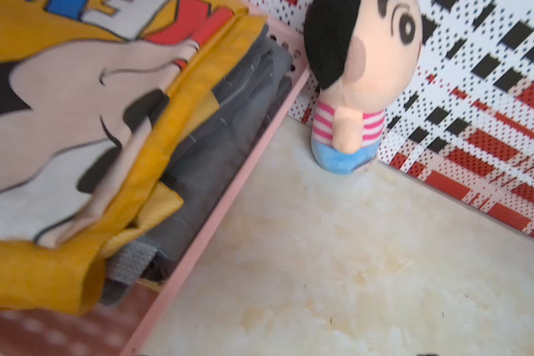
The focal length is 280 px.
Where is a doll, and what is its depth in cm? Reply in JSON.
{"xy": [362, 19], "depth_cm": 20.7}
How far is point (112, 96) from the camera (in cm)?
16.9
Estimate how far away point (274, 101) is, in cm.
27.4
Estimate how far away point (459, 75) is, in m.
0.324
